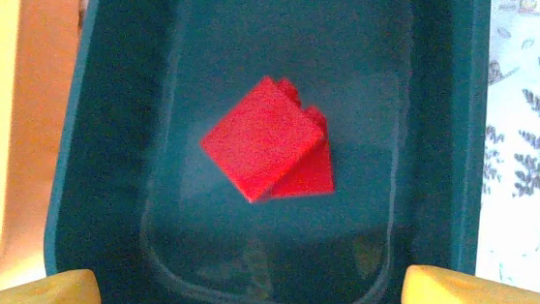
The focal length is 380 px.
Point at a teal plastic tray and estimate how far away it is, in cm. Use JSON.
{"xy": [361, 6], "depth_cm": 20.9}
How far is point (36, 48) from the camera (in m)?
0.195
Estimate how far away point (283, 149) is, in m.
0.143
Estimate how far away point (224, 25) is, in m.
0.225
